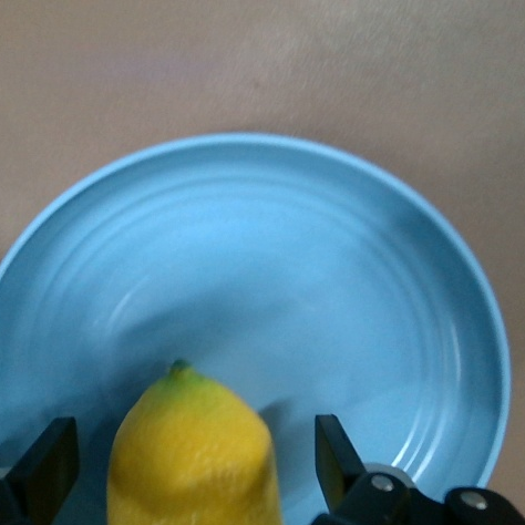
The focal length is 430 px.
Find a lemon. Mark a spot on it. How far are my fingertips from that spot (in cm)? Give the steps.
Where the fingertips would meet: at (197, 423), depth: about 16.4 cm
Lemon: at (192, 460), depth: about 12.6 cm
Forward = object depth - fingertip depth = 12.6 - 16.4 = -3.8 cm
Right of the fingertips: about 0.1 cm
Down from the fingertips: about -0.3 cm
Straight-line distance = sqrt(forward^2 + right^2 + down^2) = sqrt((-3.8)^2 + 0.1^2 + (-0.3)^2) = 3.8 cm
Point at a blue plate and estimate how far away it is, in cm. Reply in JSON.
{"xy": [268, 259], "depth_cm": 15.7}
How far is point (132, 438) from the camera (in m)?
0.14
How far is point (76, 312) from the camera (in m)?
0.16
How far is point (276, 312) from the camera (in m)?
0.16
